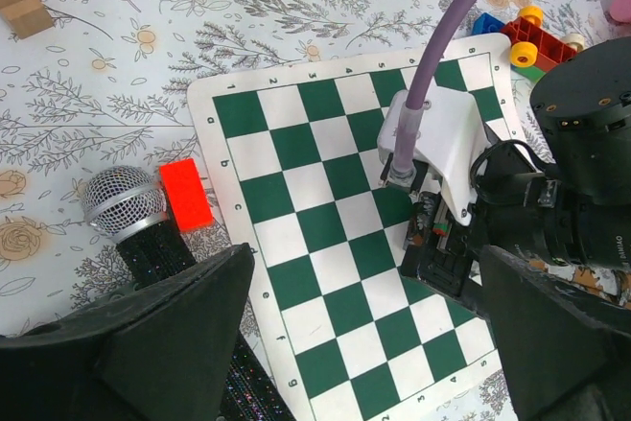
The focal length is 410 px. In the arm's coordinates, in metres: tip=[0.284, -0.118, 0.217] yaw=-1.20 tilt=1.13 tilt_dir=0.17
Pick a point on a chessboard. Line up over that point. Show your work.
Chessboard: pixel (379, 350)
Going straight down, the gripper lands at: (265, 274)
Gap right in the image ≈ 0.102 m
Gap up in the image ≈ -0.063 m
Image right, in the arm's axes = (cos(yaw), sin(yaw)) = (cos(-1.20), sin(-1.20)) = (0.362, -0.932)
Image up, in the arm's axes = (-sin(yaw), cos(yaw)) = (0.932, 0.362)
Move = gap right × image right + gap up × image up = 0.102 × (0.362, -0.932) + (-0.063) × (0.932, 0.362) = (-0.022, -0.118) m
Target = tip + move = (0.284, -0.118) + (-0.022, -0.118) = (0.262, -0.236) m
Length of the move = √((-0.022)² + (-0.118)²) = 0.120 m
Lined up before moving (within 0.02 m)? 0.120 ≥ 0.02, so no
